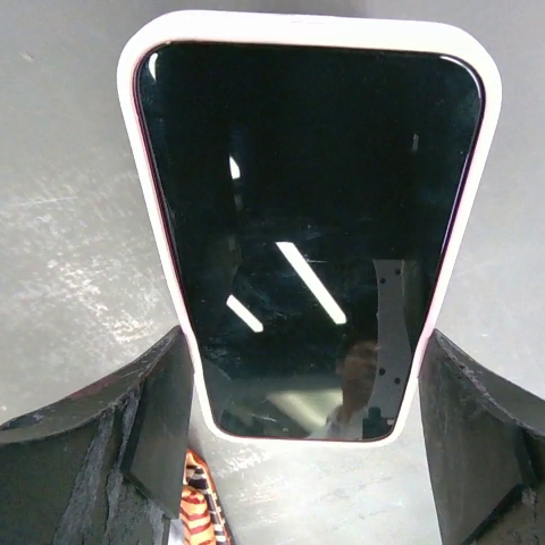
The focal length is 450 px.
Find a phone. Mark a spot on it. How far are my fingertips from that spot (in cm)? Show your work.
Where the fingertips would meet: at (313, 336), depth ≈ 14.9 cm
Phone: at (310, 150), depth ≈ 9.8 cm
Ahead = object depth - fingertip depth = 9.8 - 14.9 = -5.1 cm
Right of the fingertips ≈ 0.1 cm
Down from the fingertips ≈ -4.8 cm
Straight-line distance = √(ahead² + right² + down²) = √((-5.1)² + 0.1² + (-4.8)²) = 7.0 cm
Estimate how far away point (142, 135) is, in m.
0.096
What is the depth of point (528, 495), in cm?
6.5
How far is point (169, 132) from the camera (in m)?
0.095
